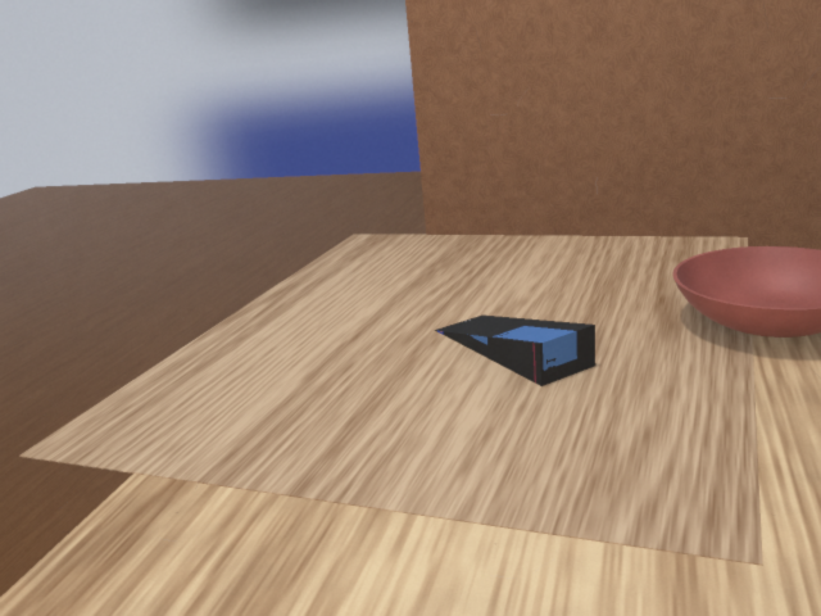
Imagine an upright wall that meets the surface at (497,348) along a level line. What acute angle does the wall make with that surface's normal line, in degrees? 90°
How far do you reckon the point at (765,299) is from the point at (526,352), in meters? 0.224 meters
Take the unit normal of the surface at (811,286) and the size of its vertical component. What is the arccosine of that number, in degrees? 39°
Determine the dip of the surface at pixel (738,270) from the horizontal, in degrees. 51°
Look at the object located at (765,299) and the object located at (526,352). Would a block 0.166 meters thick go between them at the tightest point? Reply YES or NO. NO
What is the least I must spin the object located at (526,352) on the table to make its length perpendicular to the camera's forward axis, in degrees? 59°
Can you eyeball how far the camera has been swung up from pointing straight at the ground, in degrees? 70°
